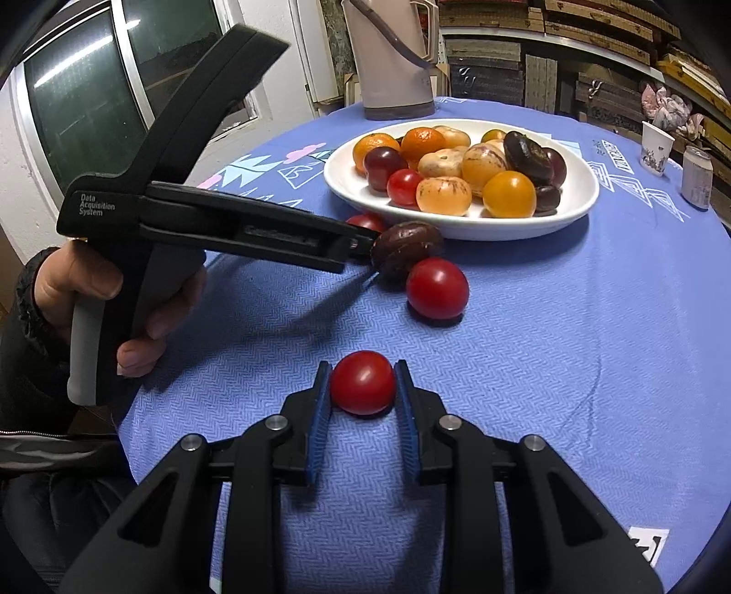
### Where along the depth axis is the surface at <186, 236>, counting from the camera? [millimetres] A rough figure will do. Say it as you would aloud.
eighty-one millimetres

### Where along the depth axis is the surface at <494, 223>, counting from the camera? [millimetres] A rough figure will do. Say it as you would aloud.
one hundred thirty-eight millimetres

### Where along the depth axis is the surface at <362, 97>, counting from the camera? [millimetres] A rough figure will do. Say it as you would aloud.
four hundred ninety-five millimetres

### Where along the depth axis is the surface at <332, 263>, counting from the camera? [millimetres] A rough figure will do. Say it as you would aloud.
one hundred seven millimetres

